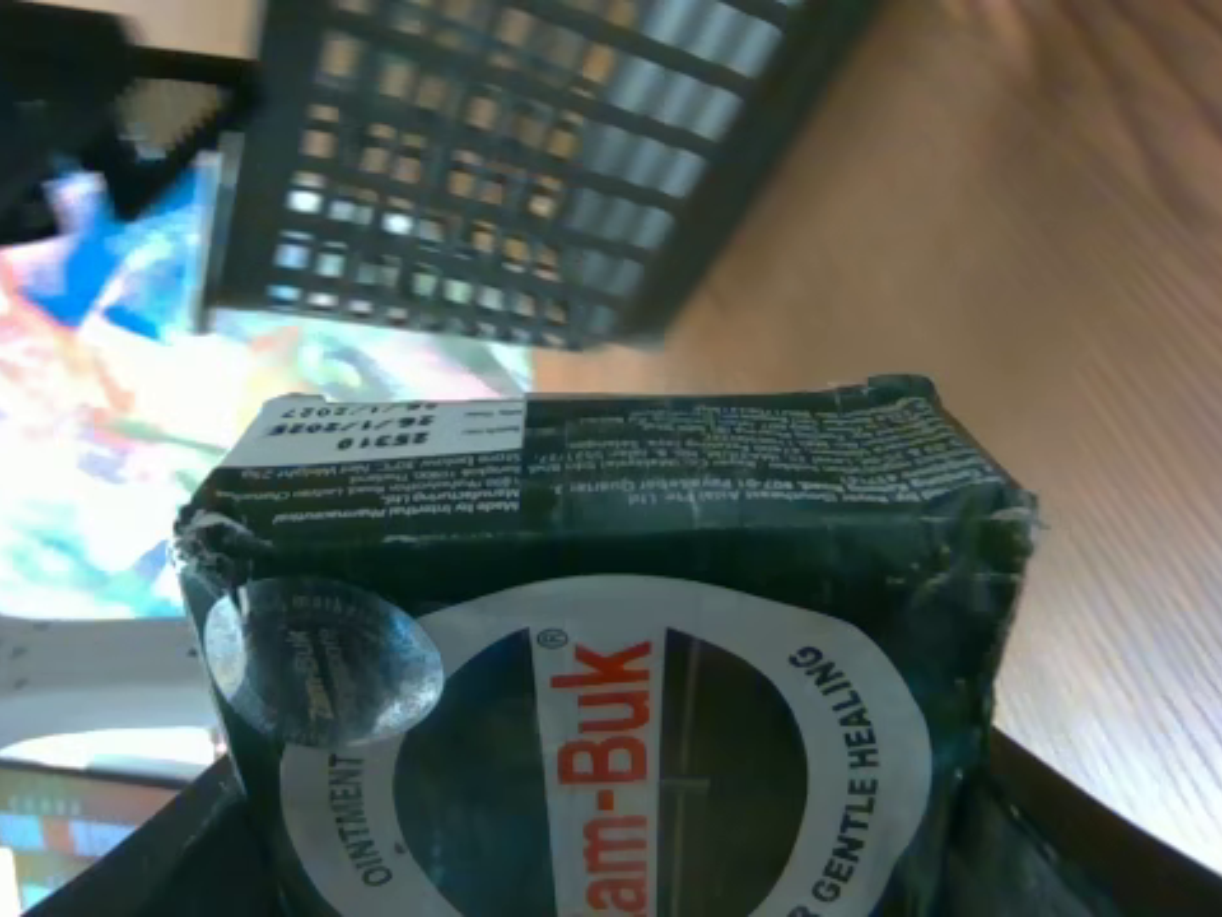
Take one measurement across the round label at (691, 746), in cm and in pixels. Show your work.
Physical size ≈ 4.5 cm
Edges: (370, 746), (927, 746)
Size in pixels = 927 - 370 = 557 px
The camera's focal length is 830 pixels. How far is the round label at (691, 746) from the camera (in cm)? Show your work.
Distance = focal length * physical size / size in pixels = 830 * 4.5 / 557 = 6.7 cm
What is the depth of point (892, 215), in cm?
36.3
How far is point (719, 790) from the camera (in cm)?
6.9
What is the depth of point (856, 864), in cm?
7.2
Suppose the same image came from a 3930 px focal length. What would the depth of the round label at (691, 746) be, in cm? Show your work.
Distance = focal length * physical size / size in pixels = 3930 * 4.5 / 557 = 31.8 cm
